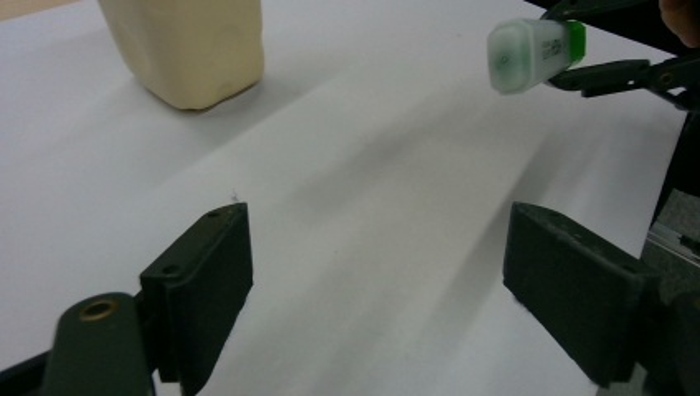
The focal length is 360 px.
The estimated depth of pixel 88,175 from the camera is 22 cm.
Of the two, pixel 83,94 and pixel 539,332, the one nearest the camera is pixel 539,332.
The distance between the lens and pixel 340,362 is 17 cm.
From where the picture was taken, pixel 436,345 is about 18 cm away.
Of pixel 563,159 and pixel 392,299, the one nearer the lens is pixel 392,299.
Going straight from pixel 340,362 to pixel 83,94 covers 27 cm.
